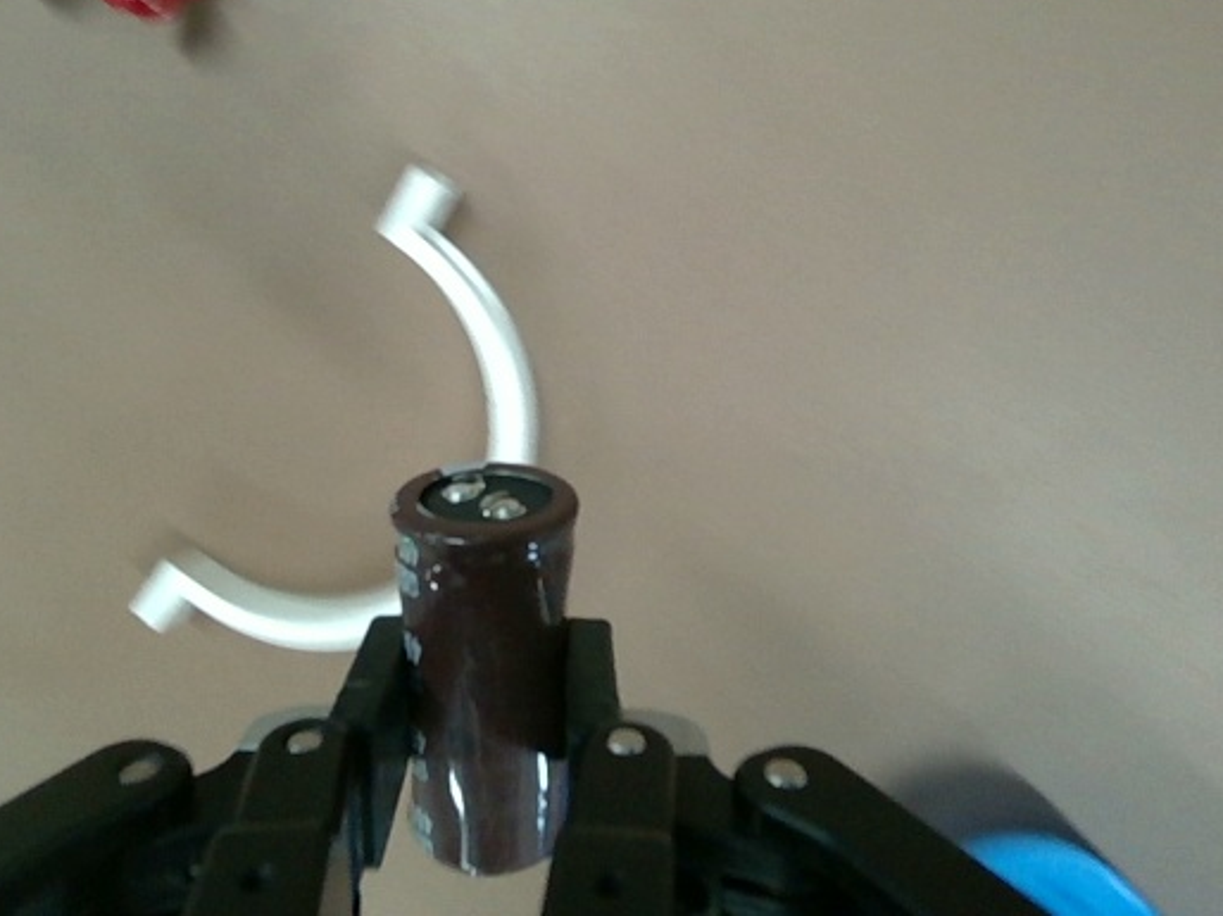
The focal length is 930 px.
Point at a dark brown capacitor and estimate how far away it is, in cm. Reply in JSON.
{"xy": [486, 534], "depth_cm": 14.1}
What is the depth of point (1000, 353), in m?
0.31
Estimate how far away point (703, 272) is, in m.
0.32
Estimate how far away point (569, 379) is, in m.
0.33
